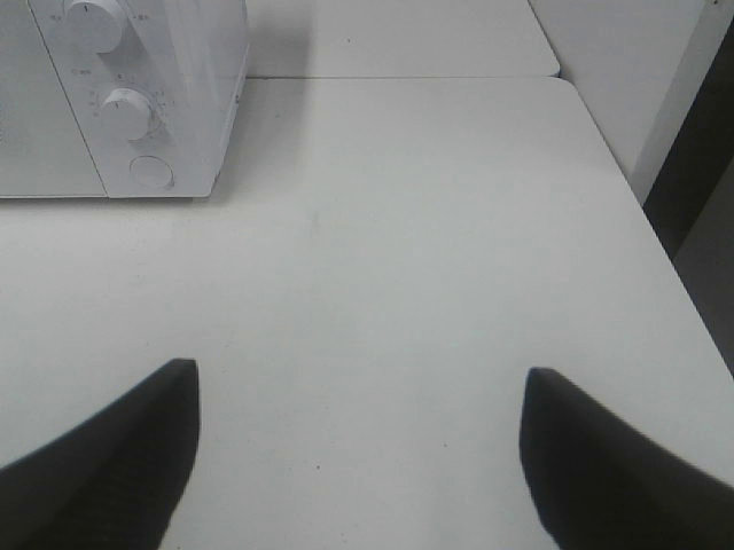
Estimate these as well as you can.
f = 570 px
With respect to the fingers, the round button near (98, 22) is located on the left.
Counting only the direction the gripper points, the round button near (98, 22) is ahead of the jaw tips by 29.7 cm.
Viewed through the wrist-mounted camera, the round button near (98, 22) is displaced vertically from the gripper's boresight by 7.8 cm up.
